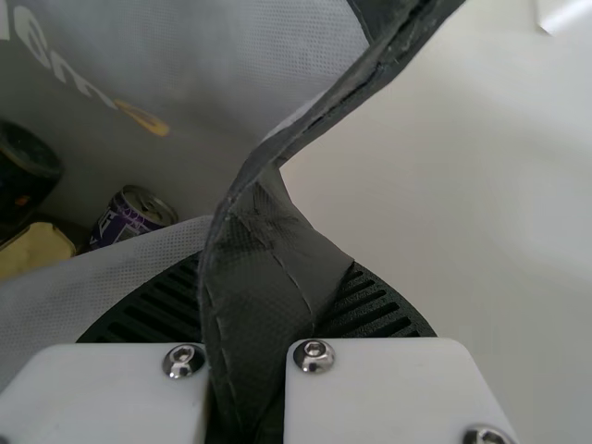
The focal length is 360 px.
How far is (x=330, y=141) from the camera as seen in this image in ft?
1.182
